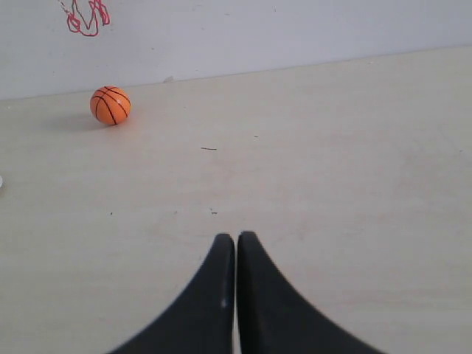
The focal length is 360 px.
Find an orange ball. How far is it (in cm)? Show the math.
Position in the image: (110, 103)
Edge pixels: (96, 90), (125, 119)
Size in the image = √((125 − 96)² + (119 − 90)²) = 41 px
True size ≈ 5.9 cm
Depth = focal length × true size / size in the image = 360 × 5.9 / 41 = 51.8 cm
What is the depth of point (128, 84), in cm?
70.2
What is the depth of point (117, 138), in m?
0.525
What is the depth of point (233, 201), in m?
0.381
